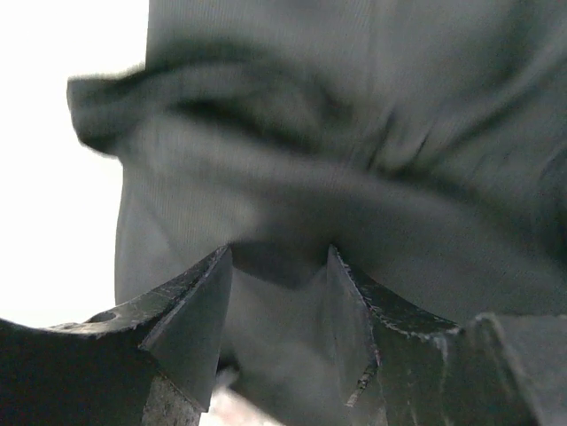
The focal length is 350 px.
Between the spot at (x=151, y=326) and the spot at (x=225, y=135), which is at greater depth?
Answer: The spot at (x=225, y=135).
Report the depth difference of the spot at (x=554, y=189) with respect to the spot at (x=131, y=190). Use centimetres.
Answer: -6.1 cm.
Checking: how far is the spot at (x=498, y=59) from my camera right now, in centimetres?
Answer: 9.8 cm.
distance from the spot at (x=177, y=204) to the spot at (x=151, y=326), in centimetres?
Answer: 9.9 cm.
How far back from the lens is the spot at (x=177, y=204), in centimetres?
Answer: 16.1 cm.
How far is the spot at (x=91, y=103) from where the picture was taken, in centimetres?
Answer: 14.4 cm.
